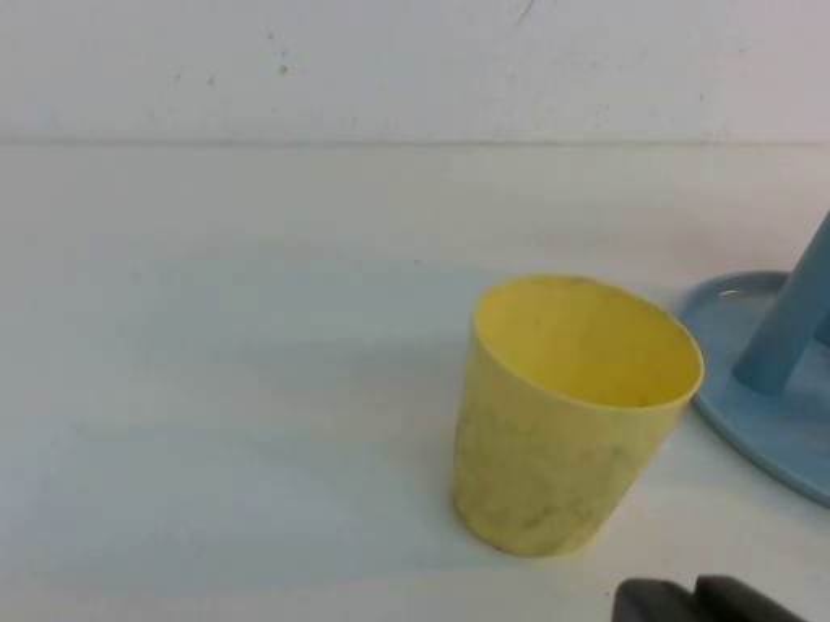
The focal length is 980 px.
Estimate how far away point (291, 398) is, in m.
0.43
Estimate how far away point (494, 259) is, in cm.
54.7
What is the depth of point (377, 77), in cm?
61.3
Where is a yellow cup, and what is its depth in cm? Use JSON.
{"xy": [570, 414], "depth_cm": 31.5}
